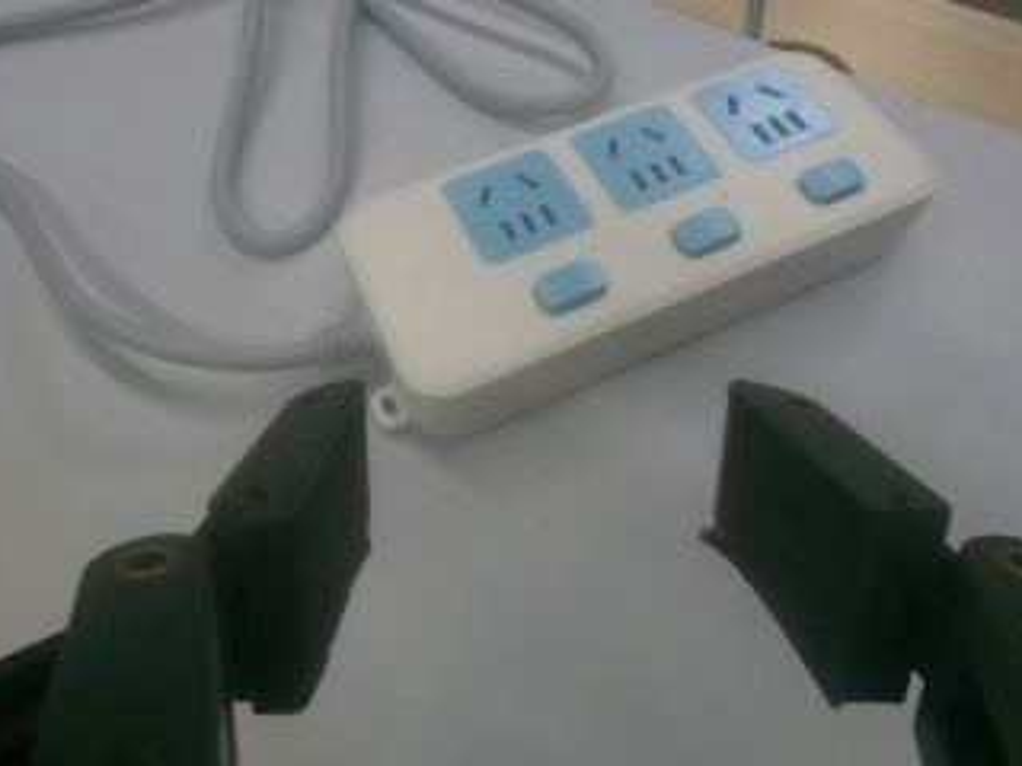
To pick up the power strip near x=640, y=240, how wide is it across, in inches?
2.9 in
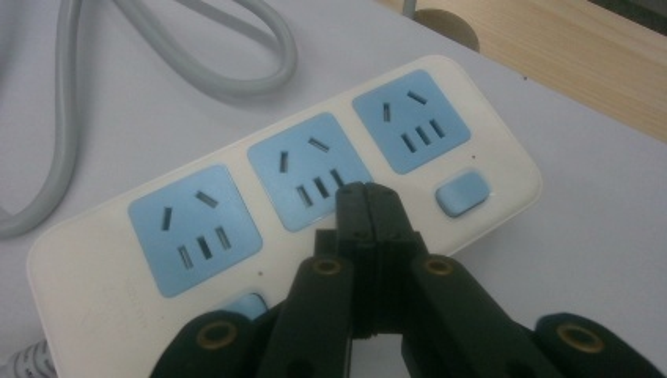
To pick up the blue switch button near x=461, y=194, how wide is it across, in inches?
0.5 in
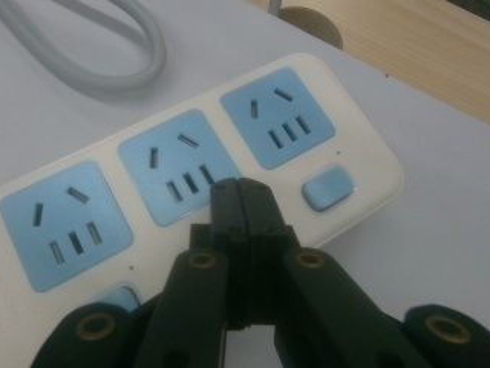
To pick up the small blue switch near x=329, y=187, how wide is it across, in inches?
0.5 in
